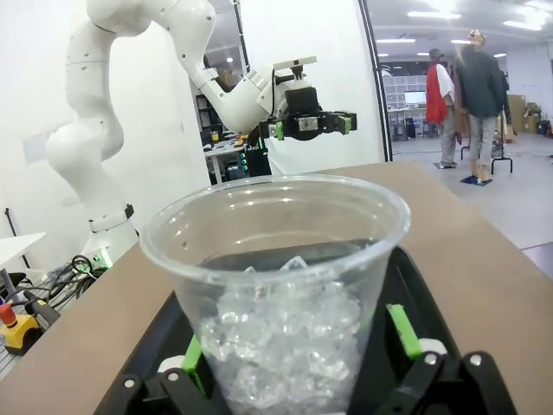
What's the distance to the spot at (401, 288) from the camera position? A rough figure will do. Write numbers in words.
one foot
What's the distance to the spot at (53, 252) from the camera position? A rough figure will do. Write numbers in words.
seven feet
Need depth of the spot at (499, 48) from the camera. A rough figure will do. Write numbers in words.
fifteen feet
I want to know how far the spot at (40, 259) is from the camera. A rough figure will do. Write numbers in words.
seven feet
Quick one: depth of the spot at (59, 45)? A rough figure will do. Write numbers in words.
five feet
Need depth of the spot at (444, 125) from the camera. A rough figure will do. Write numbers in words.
twelve feet
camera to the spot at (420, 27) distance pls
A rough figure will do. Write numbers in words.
fifteen feet
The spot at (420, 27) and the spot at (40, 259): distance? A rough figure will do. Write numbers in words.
twenty-one feet
